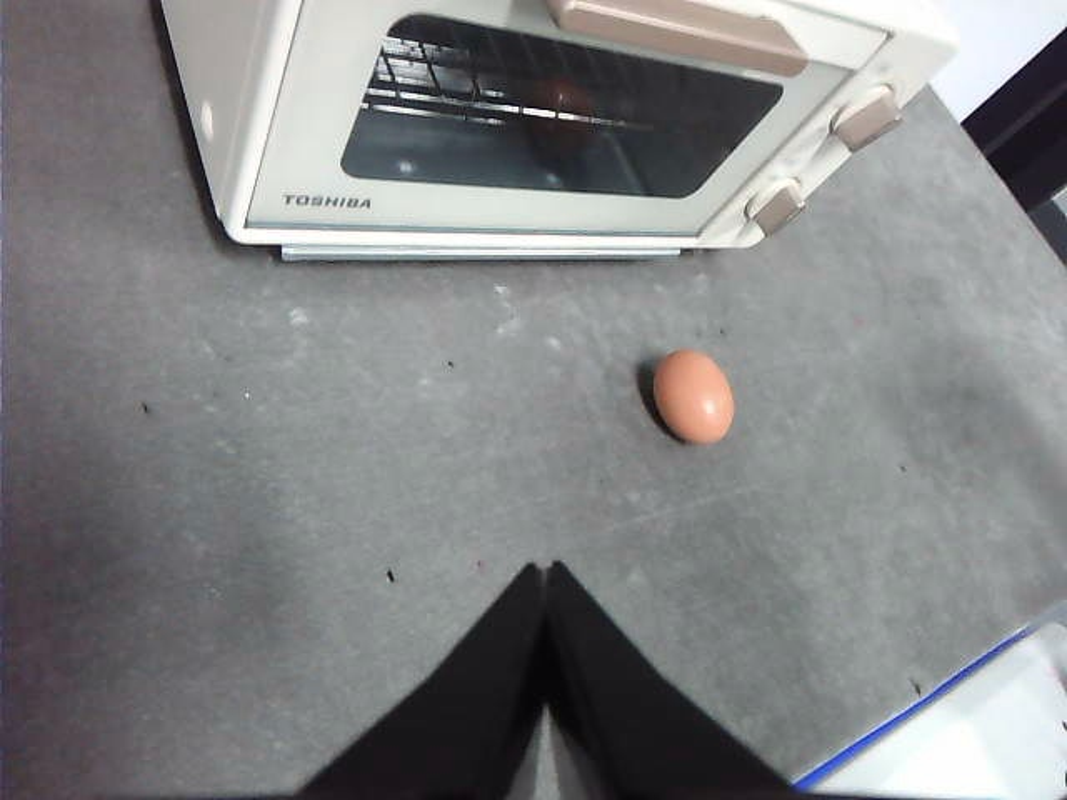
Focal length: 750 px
If the image is covered over from the bottom upward, is the beige handle hidden before the egg located at (691, 387)?
Answer: No.
If a banner gradually covered the image from the bottom up, which of the beige handle or the egg located at (691, 387) would be hidden first?
Answer: The egg.
If the camera may only move in a straight line, which of the beige handle or the egg located at (691, 387) is the shorter trip to bump?
Answer: The beige handle.
